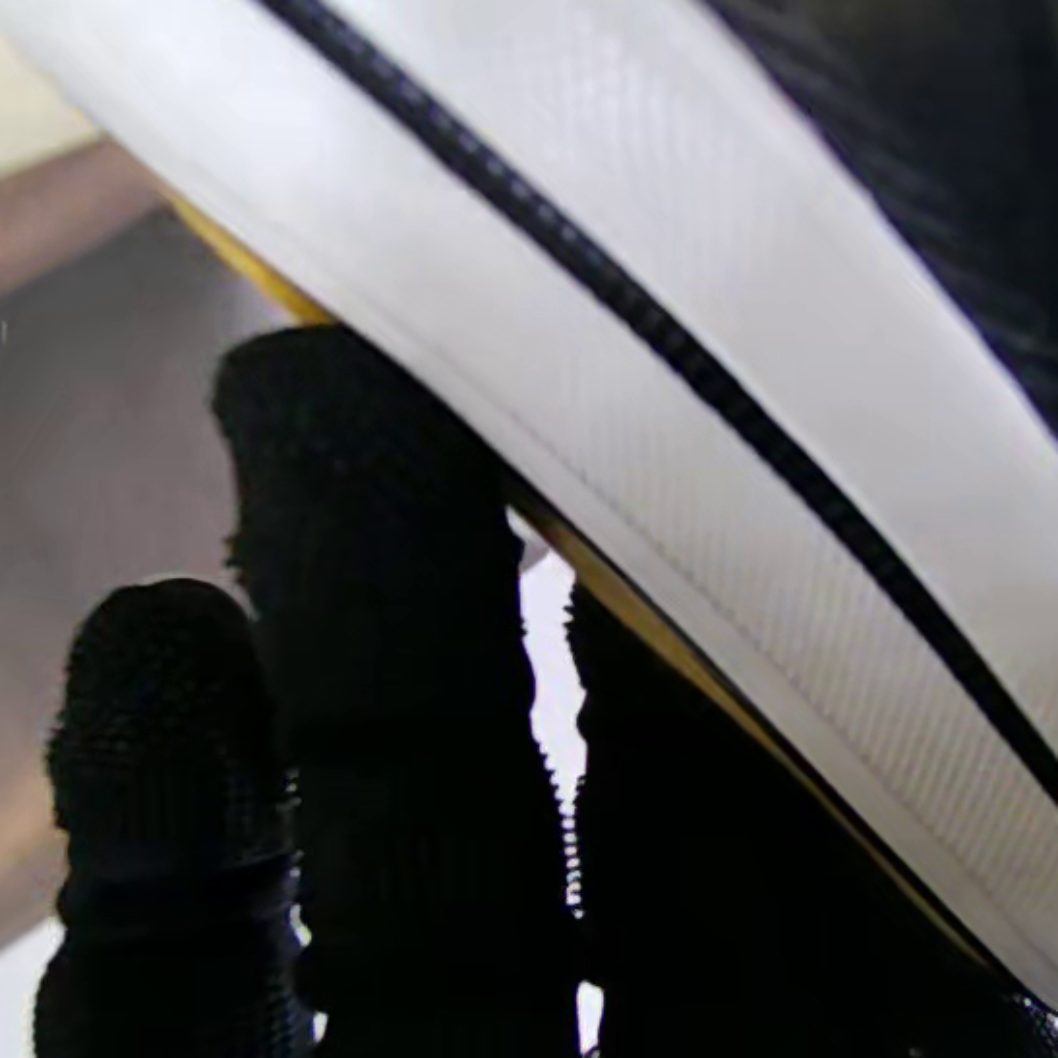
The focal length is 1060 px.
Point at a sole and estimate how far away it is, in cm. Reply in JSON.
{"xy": [505, 153], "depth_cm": 5.7}
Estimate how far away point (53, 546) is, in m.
0.377
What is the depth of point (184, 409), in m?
0.402
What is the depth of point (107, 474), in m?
0.387
